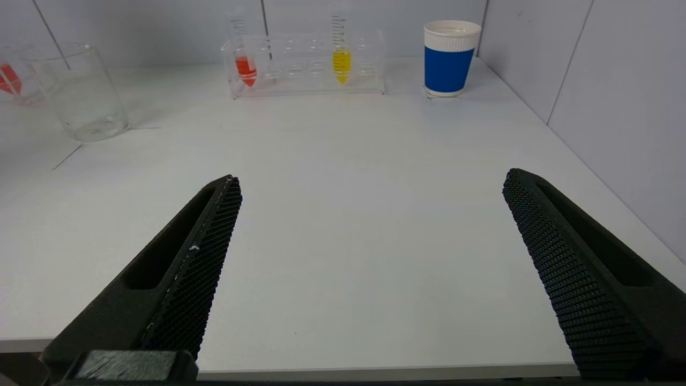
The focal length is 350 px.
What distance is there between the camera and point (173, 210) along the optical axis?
327mm

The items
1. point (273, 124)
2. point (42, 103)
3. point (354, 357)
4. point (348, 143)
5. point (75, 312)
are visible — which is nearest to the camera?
point (354, 357)

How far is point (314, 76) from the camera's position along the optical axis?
534mm

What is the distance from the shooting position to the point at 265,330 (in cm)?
22.6

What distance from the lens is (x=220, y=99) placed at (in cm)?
53.5

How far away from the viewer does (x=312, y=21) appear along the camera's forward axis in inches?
24.82

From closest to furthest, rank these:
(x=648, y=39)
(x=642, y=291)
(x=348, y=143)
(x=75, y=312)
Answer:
(x=642, y=291) → (x=75, y=312) → (x=648, y=39) → (x=348, y=143)

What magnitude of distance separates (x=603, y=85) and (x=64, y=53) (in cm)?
62.9

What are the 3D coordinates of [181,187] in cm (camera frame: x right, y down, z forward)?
(-16.7, -1.0, 35.4)

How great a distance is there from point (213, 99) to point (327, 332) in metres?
0.43

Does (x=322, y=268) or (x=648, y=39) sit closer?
(x=322, y=268)

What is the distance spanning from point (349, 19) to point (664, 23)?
0.47 metres

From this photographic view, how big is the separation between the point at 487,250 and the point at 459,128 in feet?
0.68

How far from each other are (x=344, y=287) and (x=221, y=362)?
92 millimetres

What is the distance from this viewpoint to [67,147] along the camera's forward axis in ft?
1.41

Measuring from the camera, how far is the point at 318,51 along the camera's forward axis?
0.66 m

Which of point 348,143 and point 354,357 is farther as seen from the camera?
point 348,143

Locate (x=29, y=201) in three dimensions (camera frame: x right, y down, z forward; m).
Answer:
(-0.314, 0.004, 0.344)

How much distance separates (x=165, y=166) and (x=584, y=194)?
0.43 meters

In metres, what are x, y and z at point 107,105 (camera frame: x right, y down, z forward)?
(-0.298, -0.115, 0.433)

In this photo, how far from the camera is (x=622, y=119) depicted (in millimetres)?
317

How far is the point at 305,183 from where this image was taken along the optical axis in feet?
1.16

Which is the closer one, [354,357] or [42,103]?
[354,357]
